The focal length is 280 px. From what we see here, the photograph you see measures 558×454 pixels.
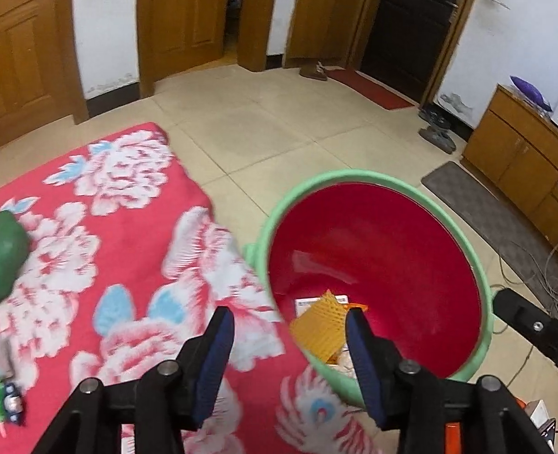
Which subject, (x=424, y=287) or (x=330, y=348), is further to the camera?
(x=330, y=348)

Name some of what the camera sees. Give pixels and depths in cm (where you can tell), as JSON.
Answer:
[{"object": "red flowered cloth", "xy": [113, 259], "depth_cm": 19.0}, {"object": "small green-and-blue wrapper", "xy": [3, 401]}]

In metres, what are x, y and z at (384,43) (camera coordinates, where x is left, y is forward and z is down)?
(-0.934, 2.061, -1.701)

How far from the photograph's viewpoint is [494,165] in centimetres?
125.7

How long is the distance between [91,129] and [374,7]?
8.052 ft

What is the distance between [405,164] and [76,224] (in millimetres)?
1455

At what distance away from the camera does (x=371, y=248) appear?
36.8cm

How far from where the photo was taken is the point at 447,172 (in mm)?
1375

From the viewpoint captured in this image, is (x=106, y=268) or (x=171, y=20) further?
(x=171, y=20)

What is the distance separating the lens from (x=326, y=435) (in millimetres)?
130

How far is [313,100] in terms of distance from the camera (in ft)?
5.55

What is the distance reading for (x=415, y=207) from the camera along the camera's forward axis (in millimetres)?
308

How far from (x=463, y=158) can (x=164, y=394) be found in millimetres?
1933

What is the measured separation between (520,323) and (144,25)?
185.5 centimetres

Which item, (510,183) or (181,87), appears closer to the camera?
(510,183)

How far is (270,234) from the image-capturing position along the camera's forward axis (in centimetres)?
24.6

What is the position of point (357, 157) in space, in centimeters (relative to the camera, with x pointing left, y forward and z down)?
(-38.0, 131.3, -34.0)

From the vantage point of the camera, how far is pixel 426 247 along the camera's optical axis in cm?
31.6
